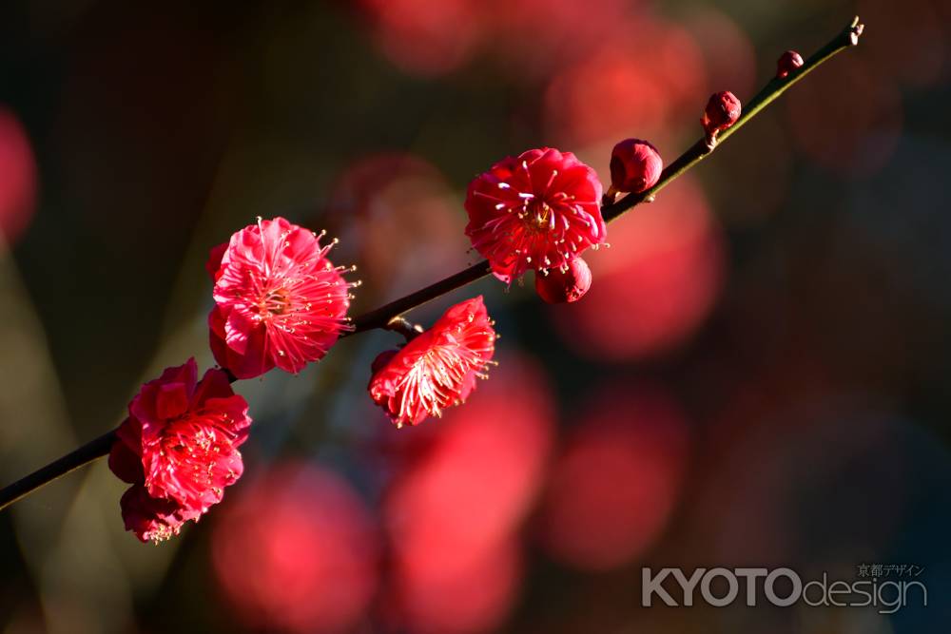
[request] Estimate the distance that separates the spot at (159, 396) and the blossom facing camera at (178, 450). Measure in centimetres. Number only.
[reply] 1.1
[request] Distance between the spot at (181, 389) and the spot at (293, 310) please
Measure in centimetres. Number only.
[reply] 2.2
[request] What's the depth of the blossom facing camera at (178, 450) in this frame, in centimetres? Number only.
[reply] 19.5
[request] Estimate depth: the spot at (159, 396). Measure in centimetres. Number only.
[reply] 18.8
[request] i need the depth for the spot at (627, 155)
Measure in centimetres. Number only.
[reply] 18.7
